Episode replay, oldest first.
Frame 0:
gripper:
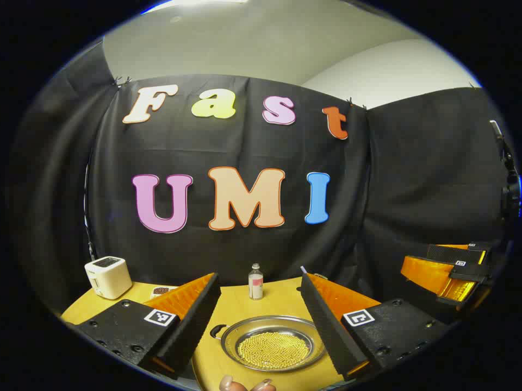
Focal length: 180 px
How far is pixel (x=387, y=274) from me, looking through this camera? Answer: 68.7 cm
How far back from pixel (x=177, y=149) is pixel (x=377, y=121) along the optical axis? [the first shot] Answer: 12.6 cm
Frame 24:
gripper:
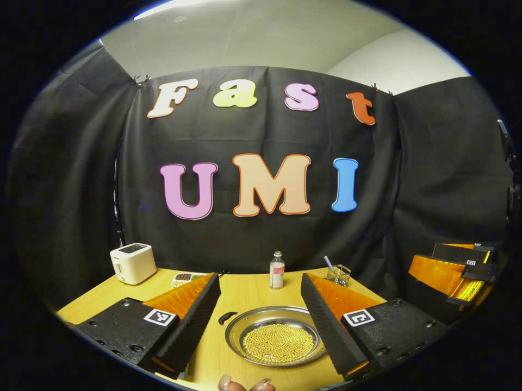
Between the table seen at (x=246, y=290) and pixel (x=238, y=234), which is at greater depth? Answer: Pixel (x=238, y=234)
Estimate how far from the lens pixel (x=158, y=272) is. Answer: 67.7 cm
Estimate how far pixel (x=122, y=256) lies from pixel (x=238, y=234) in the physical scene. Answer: 54.1 cm
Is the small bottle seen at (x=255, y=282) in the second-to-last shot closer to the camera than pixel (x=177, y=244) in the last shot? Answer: Yes
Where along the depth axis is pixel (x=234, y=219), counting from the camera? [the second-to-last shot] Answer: 74.8 cm
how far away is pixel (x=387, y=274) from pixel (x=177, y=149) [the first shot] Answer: 131.0 cm
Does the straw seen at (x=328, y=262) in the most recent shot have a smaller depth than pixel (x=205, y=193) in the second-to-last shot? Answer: Yes
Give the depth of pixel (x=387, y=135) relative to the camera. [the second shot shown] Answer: 71.8 cm
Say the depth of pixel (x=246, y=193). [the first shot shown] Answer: 75.1 cm
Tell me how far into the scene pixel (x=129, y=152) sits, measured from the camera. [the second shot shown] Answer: 74.3 cm
